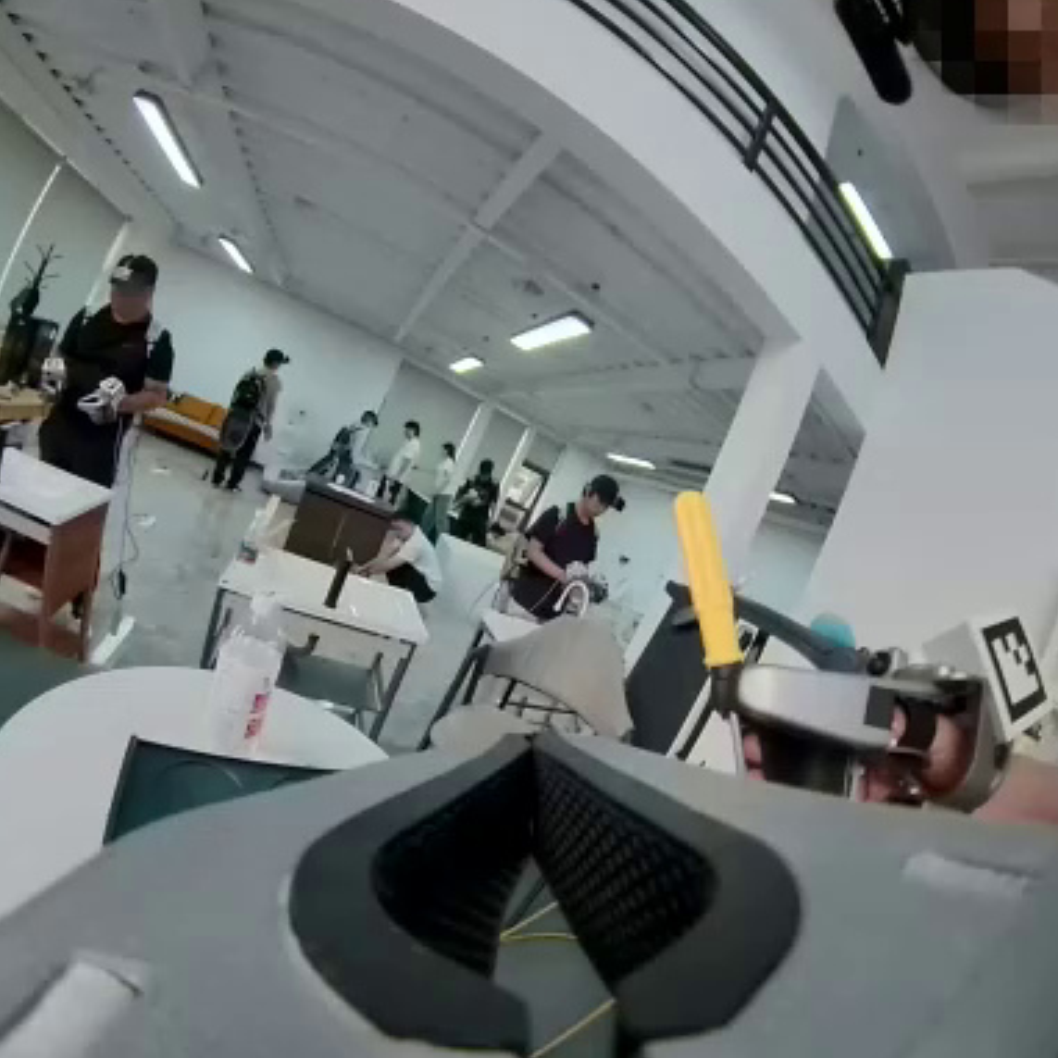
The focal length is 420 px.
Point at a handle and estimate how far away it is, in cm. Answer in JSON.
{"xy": [715, 603], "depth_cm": 19.6}
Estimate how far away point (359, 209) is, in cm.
268.4
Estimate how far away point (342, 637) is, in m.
1.328
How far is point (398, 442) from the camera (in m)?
4.639
